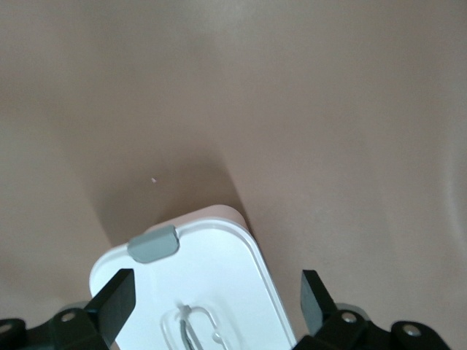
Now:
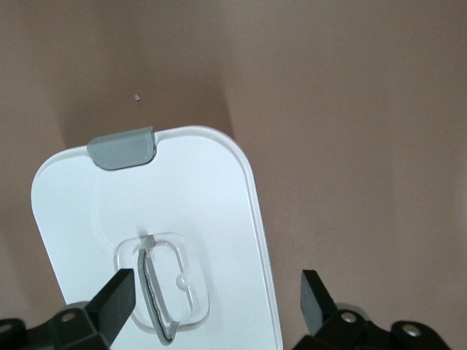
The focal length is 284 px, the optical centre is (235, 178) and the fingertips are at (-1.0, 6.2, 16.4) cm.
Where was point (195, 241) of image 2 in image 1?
[222, 304]
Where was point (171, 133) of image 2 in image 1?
[188, 228]
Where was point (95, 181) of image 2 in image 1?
[137, 273]
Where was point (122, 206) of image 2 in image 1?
[160, 287]
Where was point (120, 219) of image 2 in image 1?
[161, 296]
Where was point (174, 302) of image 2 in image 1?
out of view
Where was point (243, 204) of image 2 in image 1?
[253, 271]
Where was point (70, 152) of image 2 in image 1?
[114, 253]
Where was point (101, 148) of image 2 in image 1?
[138, 249]
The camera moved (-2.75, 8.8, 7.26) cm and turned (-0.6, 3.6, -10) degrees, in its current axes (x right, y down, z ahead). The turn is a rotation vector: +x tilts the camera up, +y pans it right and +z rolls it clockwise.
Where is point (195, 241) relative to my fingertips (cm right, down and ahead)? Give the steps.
In image 1: (222, 304)
Lens distortion: small
Without the rotation = (222, 304) rotated by (0.6, -3.6, 10) degrees = (183, 296)
Shift in y = 296 - 241 = 55 px
Pixels from centre = 296 - 178 = 118 px
Depth = (focal length * move down - pixels from centre * move ahead) / shift = (284 * 8.8 - 118 * 7.26) / 55 = (2499.2 - 856.68) / 55 = 1642.52 / 55 = 29.9 cm
Right of the camera = (x - centre x) * depth / focal length = (195 - 235) * 29.9 / 284 = -4.2 cm
Down from the camera = (y - centre y) * depth / focal length = (241 - 178) * 29.9 / 284 = 6.6 cm
Offset = (right, down, depth) - fingertips = (-4.2, 6.6, 29.9) - (-1.0, 6.2, 16.4) = (-3.2, 0.4, 13.5) cm
Would closing now pinch that exact spot? no
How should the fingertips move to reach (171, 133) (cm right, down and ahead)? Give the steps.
In image 1: (188, 228)
Lens distortion: small
Without the rotation = (188, 228) rotated by (0.6, -3.6, 10) degrees = (162, 215)
Shift in y = 215 - 133 = 82 px
Pixels from centre = 215 - 178 = 37 px
Depth = (focal length * move down - pixels from centre * move ahead) / shift = (284 * 8.8 - 37 * 7.26) / 82 = (2499.2 - 268.62) / 82 = 2230.58 / 82 = 27.2 cm
Right of the camera = (x - centre x) * depth / focal length = (171 - 235) * 27.2 / 284 = -6.1 cm
Down from the camera = (y - centre y) * depth / focal length = (133 - 178) * 27.2 / 284 = -4.3 cm
Offset = (right, down, depth) - fingertips = (-6.1, -4.3, 27.2) - (-1.0, 6.2, 16.4) = (-5.1, -10.5, 10.8) cm
Would closing now pinch that exact spot? no
